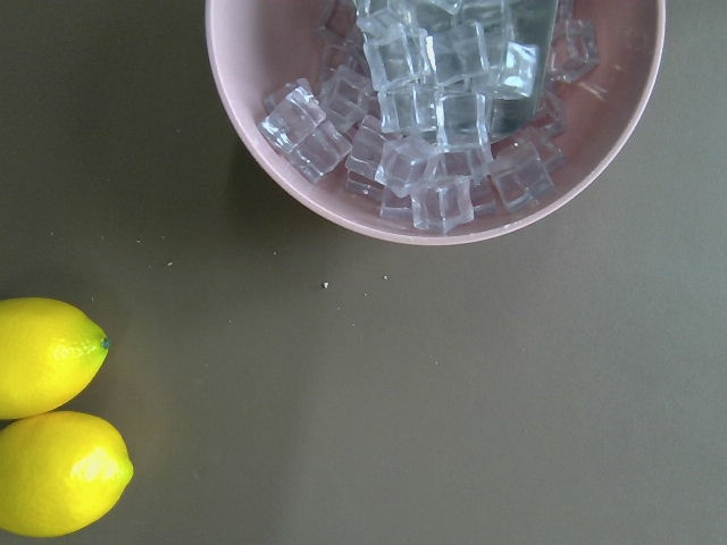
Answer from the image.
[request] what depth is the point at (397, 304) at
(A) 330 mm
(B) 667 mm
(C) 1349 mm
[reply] A
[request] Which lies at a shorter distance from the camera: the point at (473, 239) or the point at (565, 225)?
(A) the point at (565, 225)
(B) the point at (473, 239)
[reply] B
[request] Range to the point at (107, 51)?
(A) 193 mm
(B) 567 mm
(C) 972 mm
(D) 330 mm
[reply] D
